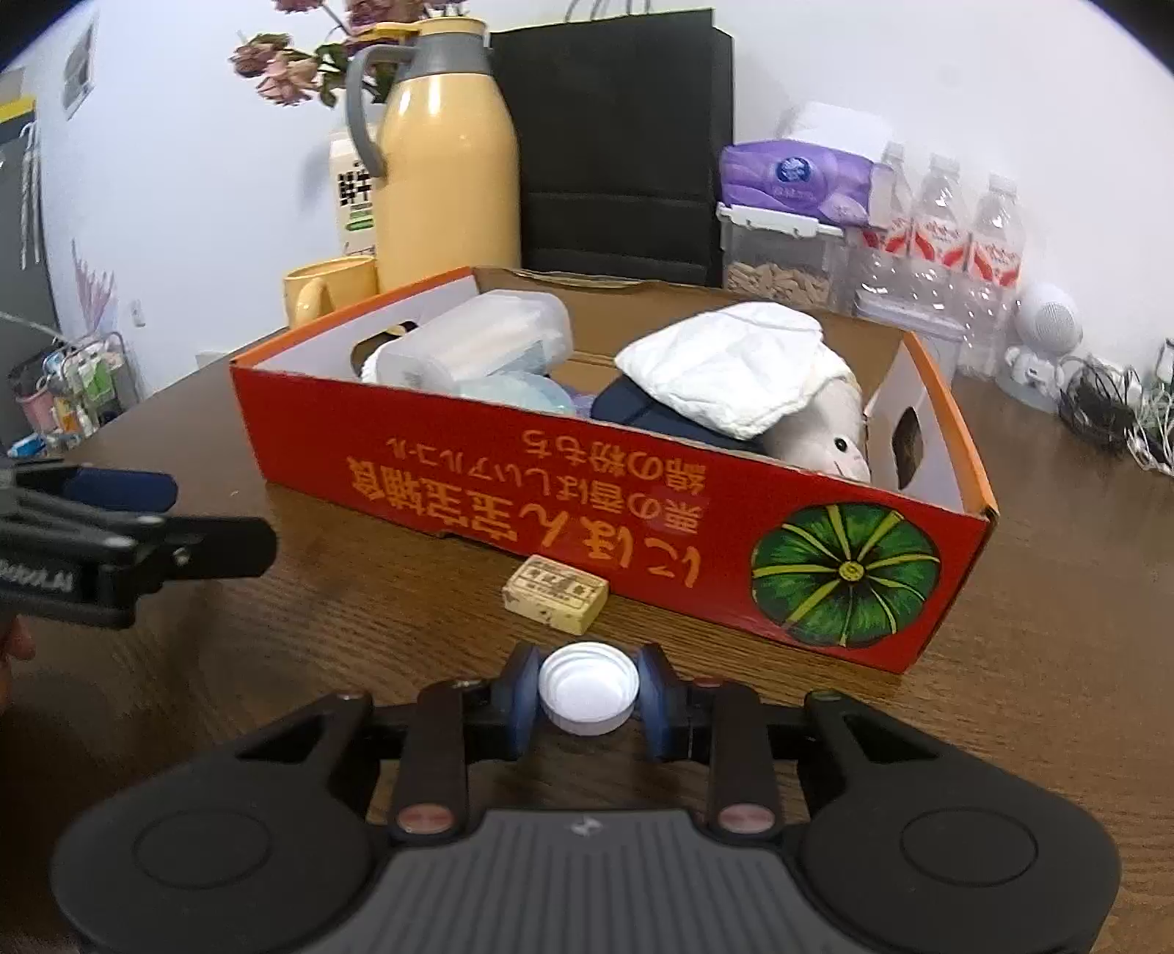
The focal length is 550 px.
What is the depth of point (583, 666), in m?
0.14
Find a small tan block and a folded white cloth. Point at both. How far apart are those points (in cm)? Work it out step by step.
Small tan block: pixel (556, 593), depth ≈ 18.7 cm
Folded white cloth: pixel (734, 375), depth ≈ 19.3 cm
Offset in the image plane ≈ 10.3 cm
Depth offset = 19.3 − 18.7 = 0.6 cm
Total distance = √(offset in the image plane² + depth offset²) = √(10.3² + 0.6²) = 10.3 cm
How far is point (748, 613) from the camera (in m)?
0.18
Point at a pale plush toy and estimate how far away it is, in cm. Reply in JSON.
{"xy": [822, 430], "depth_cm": 21.5}
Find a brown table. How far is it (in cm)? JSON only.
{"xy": [1028, 661], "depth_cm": 16.8}
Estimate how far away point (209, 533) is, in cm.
13.0
